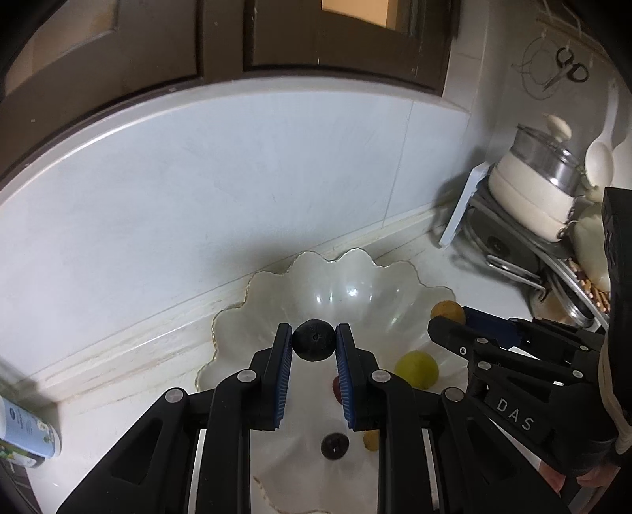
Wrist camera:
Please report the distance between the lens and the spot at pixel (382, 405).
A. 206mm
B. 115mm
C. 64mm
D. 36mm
C. 64mm
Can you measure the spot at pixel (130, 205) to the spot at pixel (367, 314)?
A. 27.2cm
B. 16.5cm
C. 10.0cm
A. 27.2cm
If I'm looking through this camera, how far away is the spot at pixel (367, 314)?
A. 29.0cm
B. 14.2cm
A. 29.0cm
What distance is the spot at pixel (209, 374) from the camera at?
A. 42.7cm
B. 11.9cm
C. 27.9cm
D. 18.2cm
D. 18.2cm
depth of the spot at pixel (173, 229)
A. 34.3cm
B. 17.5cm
B. 17.5cm
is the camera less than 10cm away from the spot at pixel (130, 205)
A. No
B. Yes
A. No
